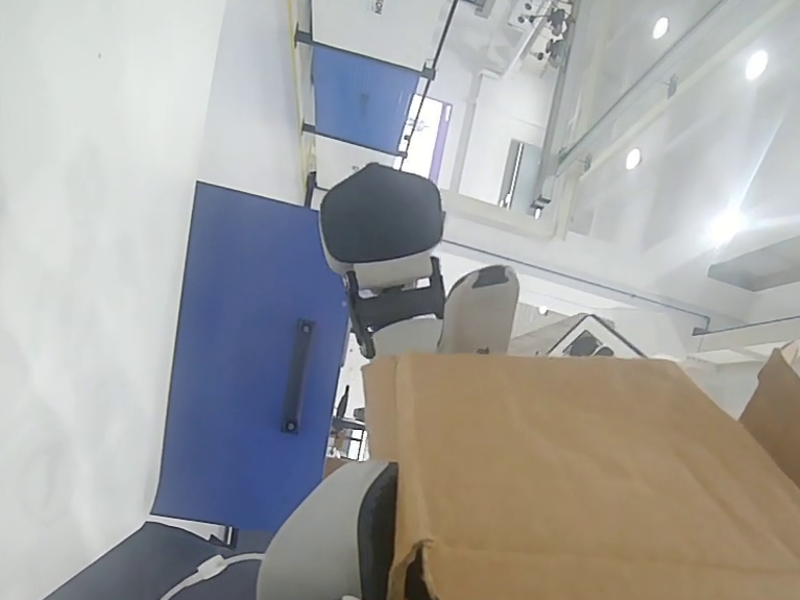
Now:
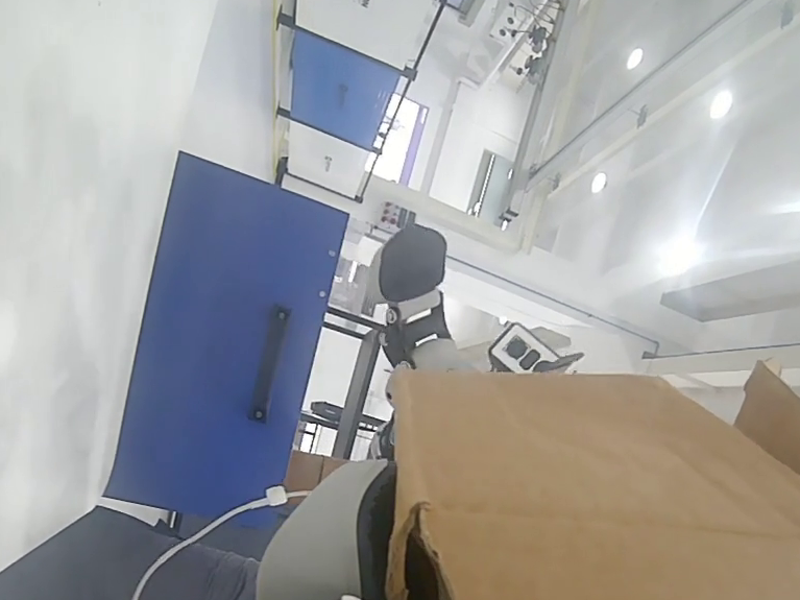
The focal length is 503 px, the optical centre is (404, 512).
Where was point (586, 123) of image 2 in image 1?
[614, 100]
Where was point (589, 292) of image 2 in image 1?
[631, 272]
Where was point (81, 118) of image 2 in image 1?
[96, 163]
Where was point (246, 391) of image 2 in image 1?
[278, 404]
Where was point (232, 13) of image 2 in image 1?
[250, 37]
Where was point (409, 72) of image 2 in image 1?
[428, 72]
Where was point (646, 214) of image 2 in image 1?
[685, 186]
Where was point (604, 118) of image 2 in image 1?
[633, 92]
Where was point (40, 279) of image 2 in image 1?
[70, 316]
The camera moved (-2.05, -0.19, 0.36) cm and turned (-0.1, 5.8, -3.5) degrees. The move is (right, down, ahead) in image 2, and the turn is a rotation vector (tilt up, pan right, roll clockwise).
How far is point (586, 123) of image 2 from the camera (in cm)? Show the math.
In image 1: (614, 100)
Lens distortion: too large to triangulate
Depth by eye ≈ 543.3 cm
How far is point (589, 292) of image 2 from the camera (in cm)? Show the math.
In image 1: (631, 272)
Lens distortion: small
Corrected for the turn = (631, 272) rotated by (0.1, -5.8, 3.5) degrees = (586, 293)
Disparity in x = 586 − 589 = -3 px, too small to triangulate
Depth by eye ≈ 608.2 cm
